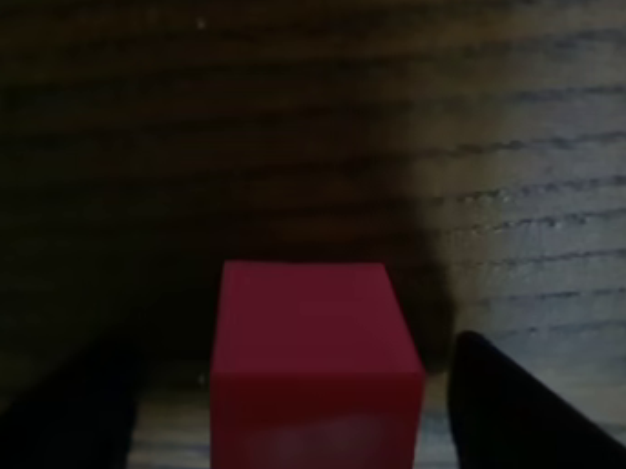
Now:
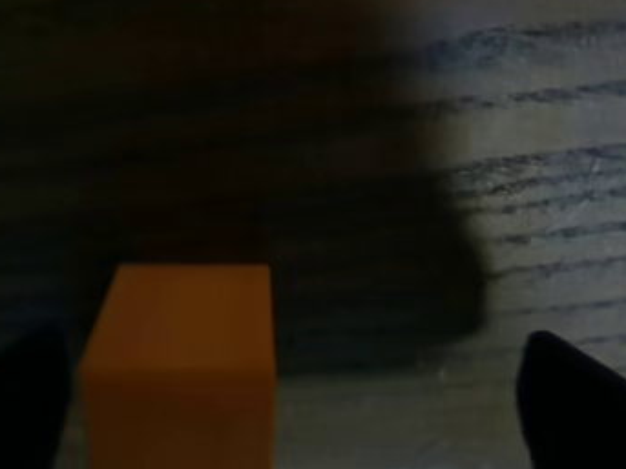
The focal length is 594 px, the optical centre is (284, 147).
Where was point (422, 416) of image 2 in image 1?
out of view
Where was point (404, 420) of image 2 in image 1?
out of view
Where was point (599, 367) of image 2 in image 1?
on the gripper
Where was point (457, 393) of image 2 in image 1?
out of view
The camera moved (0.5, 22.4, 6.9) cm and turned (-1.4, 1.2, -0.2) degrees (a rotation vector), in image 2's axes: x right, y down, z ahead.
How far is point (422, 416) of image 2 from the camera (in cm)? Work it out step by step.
In image 1: out of view, so can't triangulate
Estimated depth ≈ 11.2 cm
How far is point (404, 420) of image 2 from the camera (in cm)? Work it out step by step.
In image 1: out of view, so can't triangulate
Estimated depth ≈ 11.2 cm
